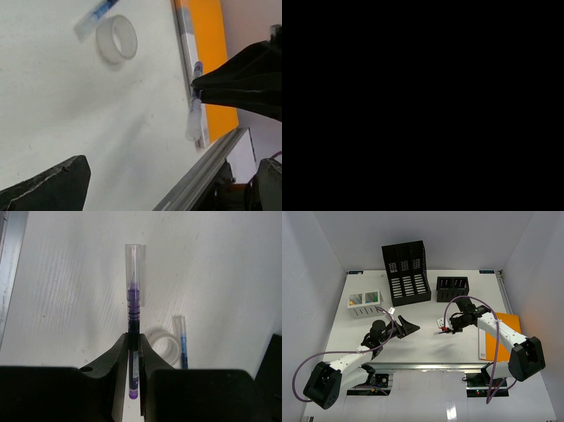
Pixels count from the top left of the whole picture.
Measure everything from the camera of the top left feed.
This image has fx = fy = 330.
Input: camera to the blue pen at <109, 2> distance pls
(in centimetres)
Output: 38 cm.
Input: Work out how much farther the point at <137, 167> lies from the camera than the point at <74, 85> does. (in centimetres)
Output: 6 cm.
Input: How much distance separates the camera from the point at <257, 119>, in centimetres?
Output: 77 cm.
Input: How far is it from the point at <222, 134> over to the blue pen at <109, 2>, in centimetres?
Output: 36 cm.
Input: How much extra depth does the point at <222, 134> have over the point at <7, 108>, in centimetres?
Output: 36 cm.
Input: How far apart, point to point, are the point at <257, 119> and the point at <137, 167>, in centimetres?
Output: 49 cm.
